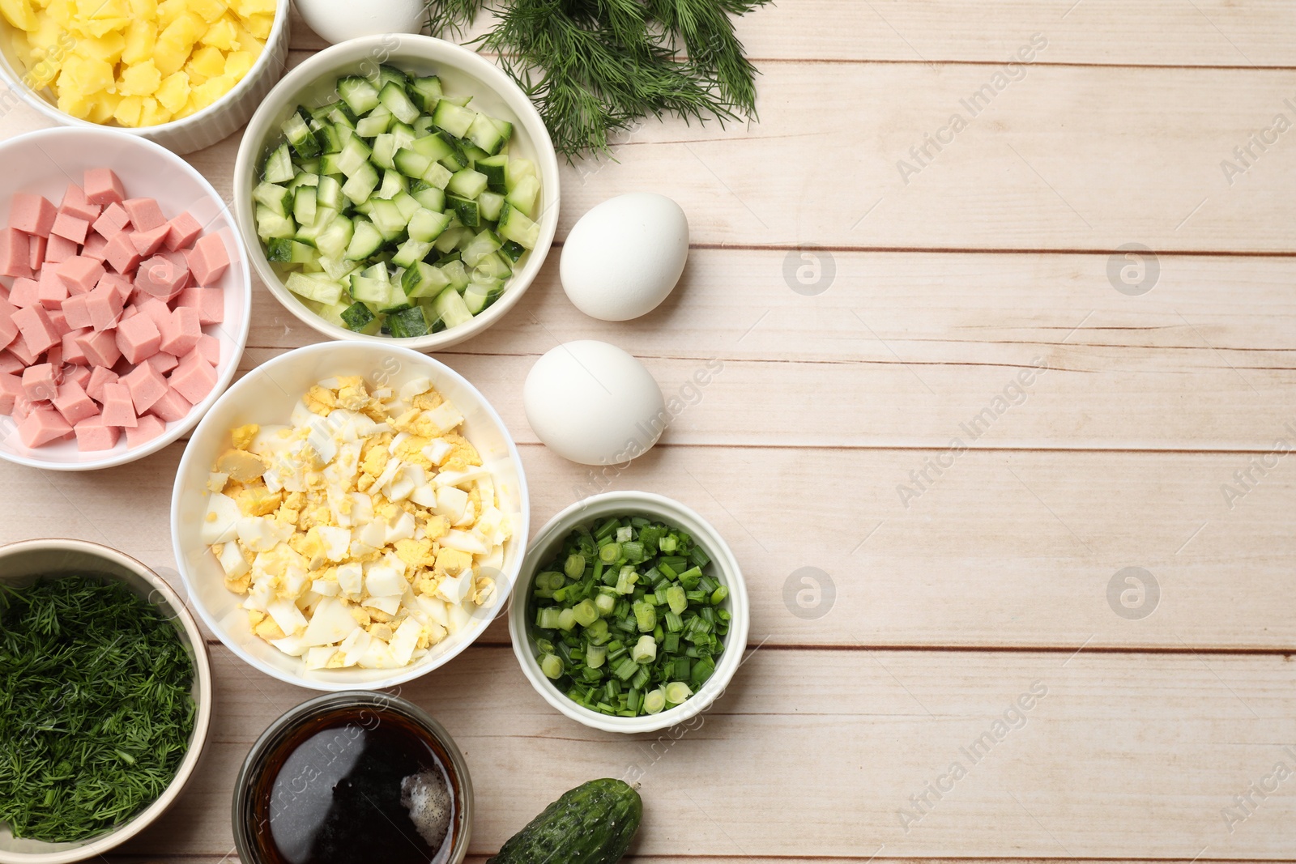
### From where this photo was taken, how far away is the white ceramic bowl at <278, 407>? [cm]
around 49.4 cm

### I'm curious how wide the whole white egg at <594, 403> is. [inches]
around 1.9 in

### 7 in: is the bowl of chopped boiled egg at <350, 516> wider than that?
nope

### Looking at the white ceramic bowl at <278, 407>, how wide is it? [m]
around 0.138 m

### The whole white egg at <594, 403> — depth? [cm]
around 48.9 cm

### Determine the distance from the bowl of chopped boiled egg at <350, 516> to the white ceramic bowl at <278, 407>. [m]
around 0.055 m

